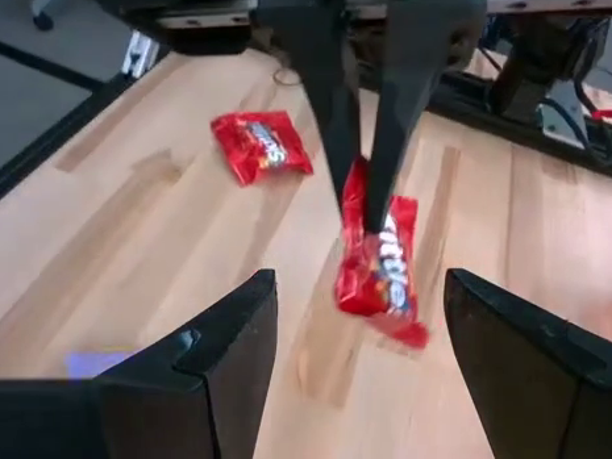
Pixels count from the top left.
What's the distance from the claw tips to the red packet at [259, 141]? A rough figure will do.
About 285 mm.
